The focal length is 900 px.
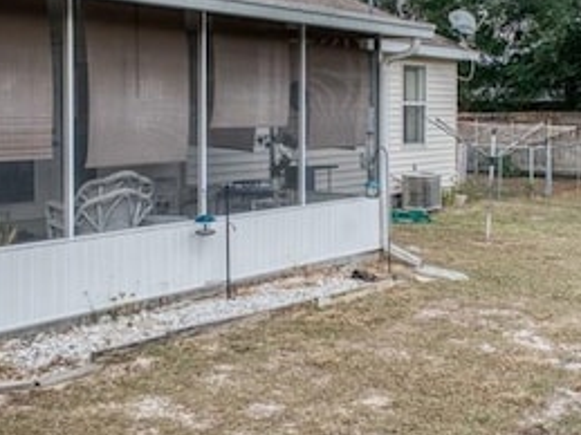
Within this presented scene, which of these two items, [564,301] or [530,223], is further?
[530,223]

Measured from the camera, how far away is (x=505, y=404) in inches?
200

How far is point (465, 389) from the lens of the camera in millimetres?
5351

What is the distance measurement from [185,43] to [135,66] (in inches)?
23.0

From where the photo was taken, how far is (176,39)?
701 cm

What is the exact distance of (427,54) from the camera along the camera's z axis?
48.4 feet

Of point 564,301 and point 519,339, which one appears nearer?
point 519,339

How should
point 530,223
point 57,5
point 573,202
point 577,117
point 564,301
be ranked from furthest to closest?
1. point 577,117
2. point 573,202
3. point 530,223
4. point 564,301
5. point 57,5

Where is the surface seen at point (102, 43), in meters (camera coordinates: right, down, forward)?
(-1.33, -1.24, 6.40)

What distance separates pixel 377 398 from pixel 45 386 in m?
1.91

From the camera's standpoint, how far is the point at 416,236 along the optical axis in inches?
444

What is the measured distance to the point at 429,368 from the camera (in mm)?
5763

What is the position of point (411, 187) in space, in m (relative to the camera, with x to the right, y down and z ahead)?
(1.83, -0.47, 13.53)

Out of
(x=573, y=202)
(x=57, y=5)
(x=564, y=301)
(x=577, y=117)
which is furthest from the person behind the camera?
(x=577, y=117)

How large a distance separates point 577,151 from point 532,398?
14983 mm

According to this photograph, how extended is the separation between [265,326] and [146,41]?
231cm

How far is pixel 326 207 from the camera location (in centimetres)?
865

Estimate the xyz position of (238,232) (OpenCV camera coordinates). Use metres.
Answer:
(-0.43, 0.11, 7.75)

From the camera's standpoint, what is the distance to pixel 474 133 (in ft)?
60.8

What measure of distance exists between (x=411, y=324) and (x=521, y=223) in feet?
19.7

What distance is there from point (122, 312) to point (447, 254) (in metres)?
4.30

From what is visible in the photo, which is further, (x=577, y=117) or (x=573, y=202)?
(x=577, y=117)

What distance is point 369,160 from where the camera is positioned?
9275mm
